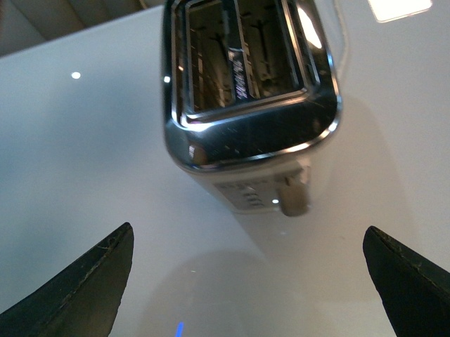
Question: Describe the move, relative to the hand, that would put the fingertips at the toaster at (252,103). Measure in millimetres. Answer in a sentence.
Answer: In the tool frame, the toaster at (252,103) is offset from the fingertips by 14 mm right, 2 mm up and 154 mm forward.

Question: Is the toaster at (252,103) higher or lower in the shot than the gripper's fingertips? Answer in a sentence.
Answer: The toaster at (252,103) is higher in the shot.

